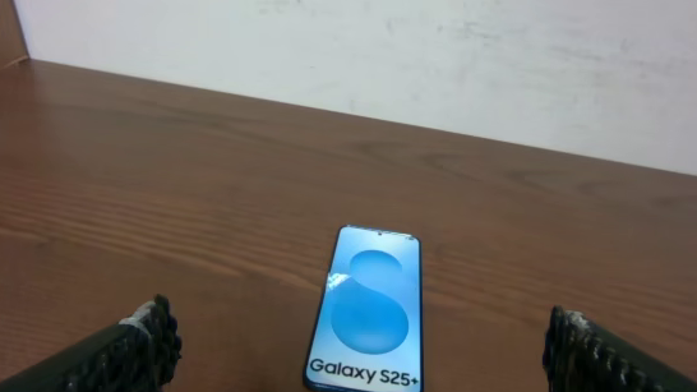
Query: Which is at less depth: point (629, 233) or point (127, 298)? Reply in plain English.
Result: The closer one is point (127, 298).
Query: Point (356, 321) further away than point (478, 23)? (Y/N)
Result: N
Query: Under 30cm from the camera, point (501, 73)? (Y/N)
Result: N
